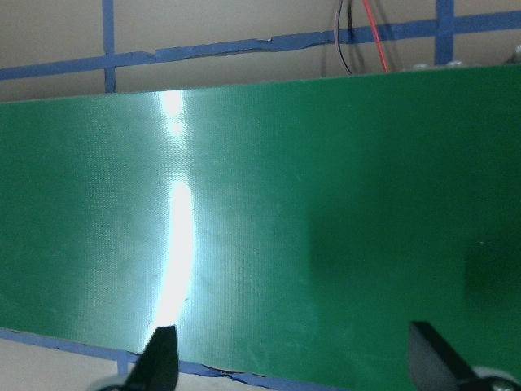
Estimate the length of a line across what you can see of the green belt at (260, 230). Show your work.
True span: about 14.8 cm
Endpoints: (260, 85), (260, 373)
Span in the image = 373 - 85 = 288 px
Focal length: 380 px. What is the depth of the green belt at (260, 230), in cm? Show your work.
Distance = focal length * true span / span in the image = 380 * 14.8 / 288 = 19.5 cm
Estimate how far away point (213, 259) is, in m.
0.204
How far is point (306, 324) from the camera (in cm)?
19.0
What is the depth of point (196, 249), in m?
0.207
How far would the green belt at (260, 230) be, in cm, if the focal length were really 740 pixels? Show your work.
Distance = focal length * true span / span in the image = 740 * 14.8 / 288 = 38.0 cm
